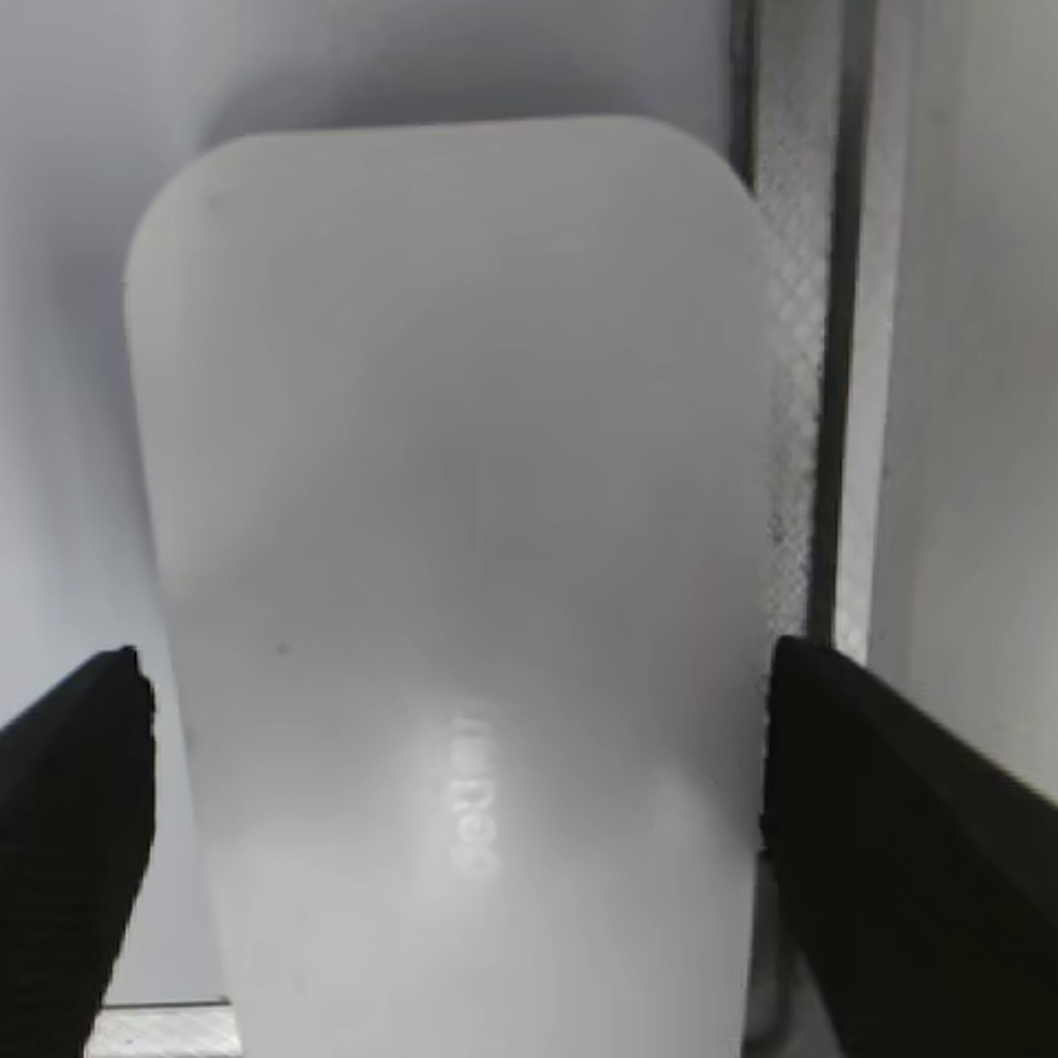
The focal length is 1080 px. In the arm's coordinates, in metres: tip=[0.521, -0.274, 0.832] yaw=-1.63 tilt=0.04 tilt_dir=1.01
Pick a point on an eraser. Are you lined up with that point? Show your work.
Eraser: pixel (461, 530)
Going straight down, the gripper lands at: (455, 716)
Offset right in the picture ~ 0.001 m
Offset up in the picture ~ 0.023 m
Picture right, in the arm's axes = (cos(yaw), sin(yaw)) = (cos(-1.63), sin(-1.63)) = (-0.059, -0.998)
Picture up, in the arm's axes = (-sin(yaw), cos(yaw)) = (0.998, -0.059)
Move = offset right * picture right + offset up * picture up = 0.001 * (-0.059, -0.998) + 0.023 * (0.998, -0.059) = (0.023, -0.002) m
Target = tip + move = (0.521, -0.274) + (0.023, -0.002) = (0.544, -0.276) m
Distance to move = sqrt(0.023**2 + (-0.002)**2) = 0.023 m
Lined up (within 0.02 m)? 0.023 >= 0.02, so no
